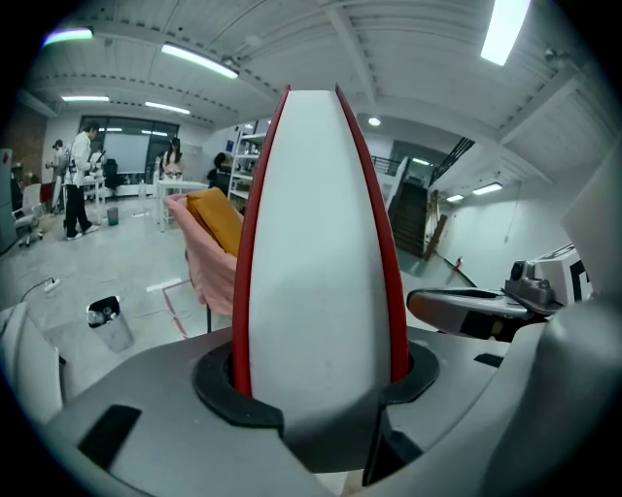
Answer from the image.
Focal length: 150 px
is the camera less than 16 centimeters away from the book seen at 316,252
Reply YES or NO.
YES
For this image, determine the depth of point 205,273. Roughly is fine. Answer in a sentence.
The camera is separated from point 205,273 by 54 centimeters.
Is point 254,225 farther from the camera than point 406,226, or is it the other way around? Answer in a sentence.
Checking point 254,225 against point 406,226, the farther from the camera turns out to be point 406,226.
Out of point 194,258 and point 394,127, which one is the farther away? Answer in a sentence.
For point 194,258 versus point 394,127, the deeper object is point 394,127.
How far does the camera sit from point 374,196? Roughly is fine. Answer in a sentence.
The camera depth at point 374,196 is 8 centimeters.
